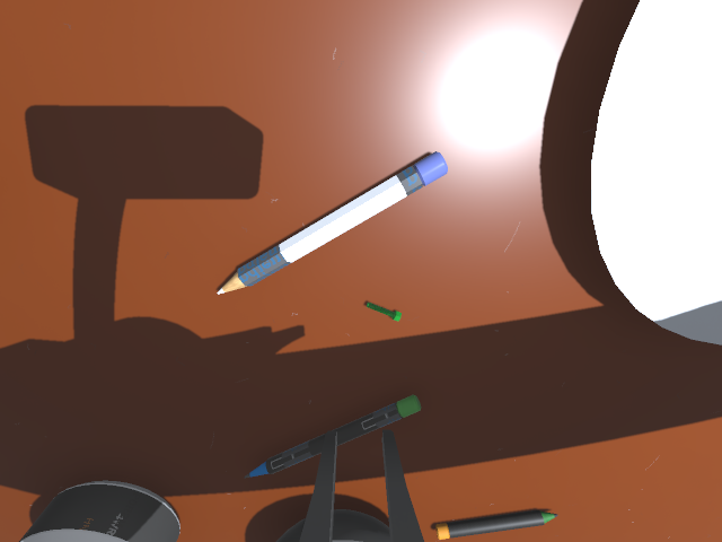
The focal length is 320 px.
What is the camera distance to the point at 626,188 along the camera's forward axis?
129mm

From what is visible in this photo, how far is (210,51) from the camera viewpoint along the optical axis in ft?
0.390

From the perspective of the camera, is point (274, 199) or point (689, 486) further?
point (689, 486)

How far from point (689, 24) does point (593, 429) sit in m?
0.213

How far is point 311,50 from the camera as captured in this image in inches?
4.72

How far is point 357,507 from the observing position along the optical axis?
0.232m

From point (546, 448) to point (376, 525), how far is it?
0.399 feet

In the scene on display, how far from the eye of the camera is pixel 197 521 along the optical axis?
0.232 meters

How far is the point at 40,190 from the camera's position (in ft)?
0.449

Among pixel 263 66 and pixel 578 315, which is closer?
pixel 263 66

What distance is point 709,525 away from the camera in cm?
25.5

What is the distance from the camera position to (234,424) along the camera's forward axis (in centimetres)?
19.5

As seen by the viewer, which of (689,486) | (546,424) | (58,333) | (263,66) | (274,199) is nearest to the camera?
(263,66)

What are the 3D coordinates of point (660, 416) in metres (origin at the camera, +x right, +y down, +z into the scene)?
(0.189, 0.092, 0.204)

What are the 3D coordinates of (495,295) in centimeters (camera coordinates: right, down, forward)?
(6.9, 1.2, 16.5)

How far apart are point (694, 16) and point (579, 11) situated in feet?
0.117

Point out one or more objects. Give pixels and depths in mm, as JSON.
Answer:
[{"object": "bolt", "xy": [384, 311], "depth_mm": 162}, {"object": "pencil", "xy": [340, 221], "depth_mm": 137}, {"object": "pen", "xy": [342, 434], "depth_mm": 190}]

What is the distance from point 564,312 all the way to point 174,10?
0.214 m
